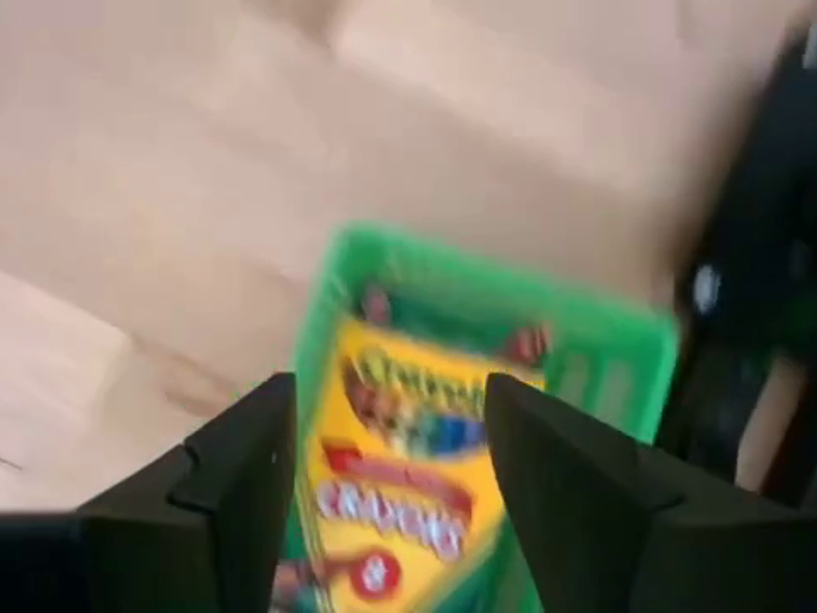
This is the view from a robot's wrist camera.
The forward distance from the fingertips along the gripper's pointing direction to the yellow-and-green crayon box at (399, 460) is 0.060 metres.
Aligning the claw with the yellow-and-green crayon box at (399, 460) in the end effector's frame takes 0.007 metres right and 0.059 metres down.
